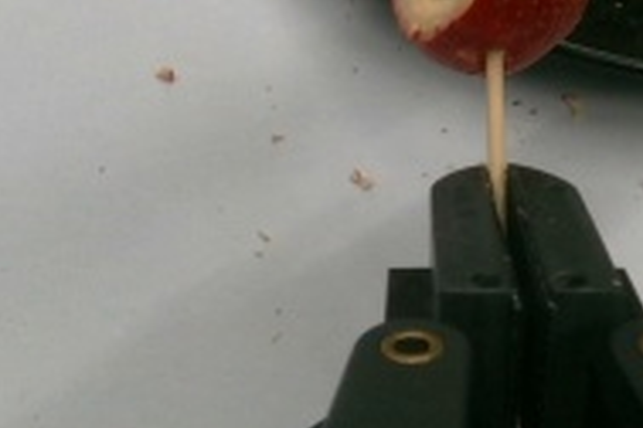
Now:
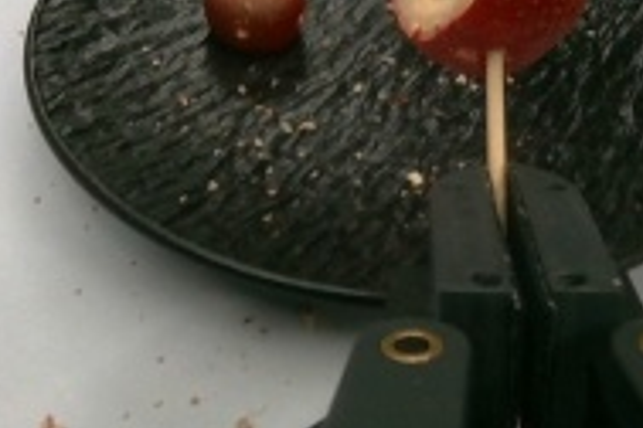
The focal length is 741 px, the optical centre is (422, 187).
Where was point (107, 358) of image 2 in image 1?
[395, 127]
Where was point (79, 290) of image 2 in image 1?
[355, 69]
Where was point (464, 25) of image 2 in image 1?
on the gripper
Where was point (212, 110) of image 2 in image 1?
out of view
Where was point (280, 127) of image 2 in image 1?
out of view
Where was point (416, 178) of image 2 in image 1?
out of view
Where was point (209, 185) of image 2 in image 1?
out of view
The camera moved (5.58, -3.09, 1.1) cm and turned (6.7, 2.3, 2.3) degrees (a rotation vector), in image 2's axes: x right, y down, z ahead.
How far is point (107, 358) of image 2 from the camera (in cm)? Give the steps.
In image 1: (395, 127)
Lens distortion: small
Corrected for the turn = (395, 127) rotated by (-6.7, -2.3, -2.3) degrees = (365, 215)
Shift in x = 365 - 107 = 258 px
Pixels from centre = 365 - 422 = -57 px
Depth = (focal length × move right - pixels from centre × move ahead) / shift = (741 × 5.58 - (-57) × 1.1) / 258 = (4134.78 - (-62.7)) / 258 = 4197.48 / 258 = 16.3 cm
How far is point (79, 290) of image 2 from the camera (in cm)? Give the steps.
In image 1: (355, 69)
Lens distortion: small
Corrected for the turn = (355, 69) rotated by (-6.7, -2.3, -2.3) degrees = (323, 160)
Shift in x = 323 - 79 = 244 px
Pixels from centre = 323 - 422 = -99 px
Depth = (focal length × move right - pixels from centre × move ahead) / shift = (741 × 5.58 - (-99) × 1.1) / 244 = (4134.78 - (-108.9)) / 244 = 4243.68 / 244 = 17.4 cm
